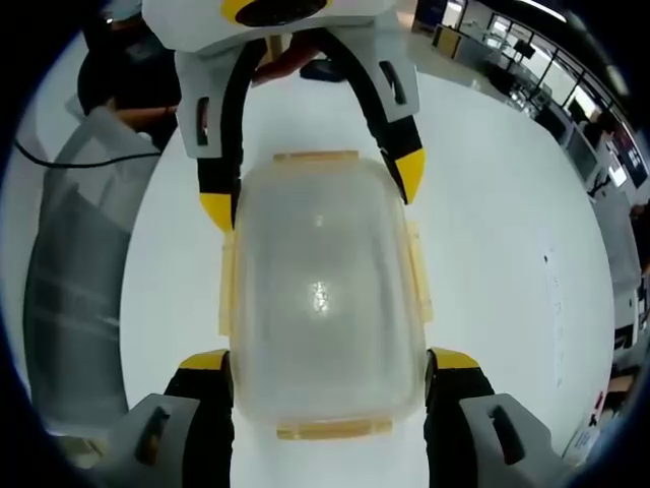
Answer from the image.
Prompt: Which is the more distant of point 195,177 and point 379,265? Tell me briefly.
Response: Looks like point 195,177.

Prompt: Estimate the distance between the camera and point 216,287. Round it. Tell me briefly.
Response: Maybe 0.18 m.

Prompt: Point 485,244 is it farther from camera than point 210,212? Answer yes or no.
Response: Yes

Prompt: Report the depth value at point 459,211. Round it. Tell me briefly.
Response: Roughly 0.22 m from the viewpoint.

Prompt: Need depth of point 501,249 from the camera. Round it. Tell me briefly.
Response: Maybe 0.20 m.

Prompt: Checking: how far is point 459,211 from point 210,212? Round it. Tell me briefly.
Response: Somewhere around 0.25 m.

